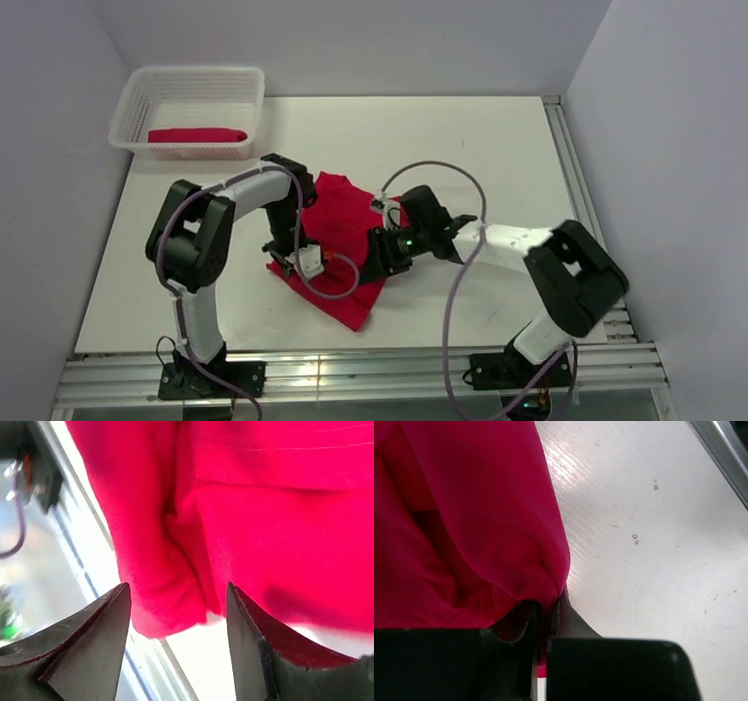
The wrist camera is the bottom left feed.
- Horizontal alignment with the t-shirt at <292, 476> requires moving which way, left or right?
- Right
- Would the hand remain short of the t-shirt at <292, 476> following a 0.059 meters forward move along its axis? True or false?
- False
